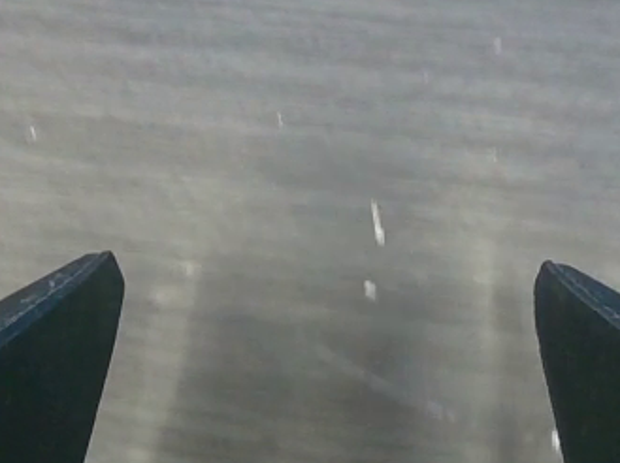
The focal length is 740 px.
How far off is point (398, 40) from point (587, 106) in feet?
0.182

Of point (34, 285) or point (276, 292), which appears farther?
point (276, 292)

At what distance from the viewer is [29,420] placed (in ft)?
0.360

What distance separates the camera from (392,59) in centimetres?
20.7

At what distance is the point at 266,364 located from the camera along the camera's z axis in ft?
0.594

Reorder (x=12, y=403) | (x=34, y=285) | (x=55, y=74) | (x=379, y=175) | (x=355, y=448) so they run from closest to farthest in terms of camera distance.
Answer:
(x=12, y=403), (x=34, y=285), (x=355, y=448), (x=379, y=175), (x=55, y=74)

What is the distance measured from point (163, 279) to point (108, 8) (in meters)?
0.089

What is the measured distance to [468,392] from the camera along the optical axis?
0.174 meters

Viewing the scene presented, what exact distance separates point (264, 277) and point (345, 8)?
0.276 feet

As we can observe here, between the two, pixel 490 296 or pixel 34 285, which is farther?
pixel 490 296

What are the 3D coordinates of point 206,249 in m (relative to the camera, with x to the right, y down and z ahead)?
(-0.027, 0.004, 0.193)

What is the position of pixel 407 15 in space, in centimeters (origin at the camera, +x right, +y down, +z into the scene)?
(2.9, -6.3, 21.1)

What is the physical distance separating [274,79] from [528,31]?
0.242ft

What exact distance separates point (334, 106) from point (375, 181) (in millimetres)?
26

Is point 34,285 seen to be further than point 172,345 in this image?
No

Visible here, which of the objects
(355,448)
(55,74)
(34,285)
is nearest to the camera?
(34,285)

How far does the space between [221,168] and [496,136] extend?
0.075 metres

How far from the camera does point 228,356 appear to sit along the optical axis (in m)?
0.182

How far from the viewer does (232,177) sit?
0.199 m

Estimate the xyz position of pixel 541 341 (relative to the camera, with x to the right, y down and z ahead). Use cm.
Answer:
(4.6, 2.2, 14.6)

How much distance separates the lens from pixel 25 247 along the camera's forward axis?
0.198 metres

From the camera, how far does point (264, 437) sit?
175 mm

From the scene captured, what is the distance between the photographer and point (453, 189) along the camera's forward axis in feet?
0.628
